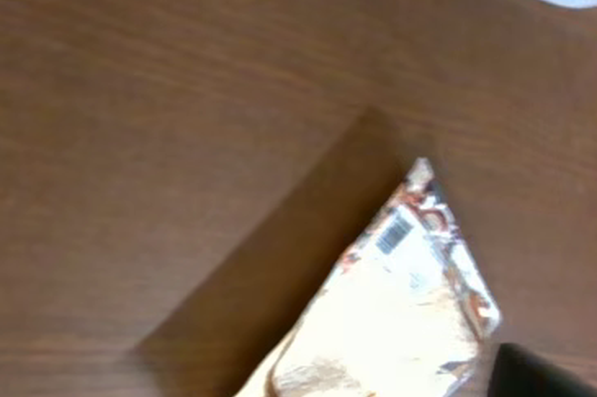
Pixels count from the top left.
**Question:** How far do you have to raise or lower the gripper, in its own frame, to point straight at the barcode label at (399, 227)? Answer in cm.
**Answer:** You'd move 8.9 cm down.

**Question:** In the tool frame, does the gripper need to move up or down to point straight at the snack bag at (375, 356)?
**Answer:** Go down.

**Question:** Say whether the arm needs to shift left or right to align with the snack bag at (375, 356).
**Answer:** I'd say right.

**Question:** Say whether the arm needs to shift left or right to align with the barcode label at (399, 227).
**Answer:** I'd say right.

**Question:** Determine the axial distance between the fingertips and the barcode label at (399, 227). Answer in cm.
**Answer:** Roughly 20.4 cm ahead of the tips.

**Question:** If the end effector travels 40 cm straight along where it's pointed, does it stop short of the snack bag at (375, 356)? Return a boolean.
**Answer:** False

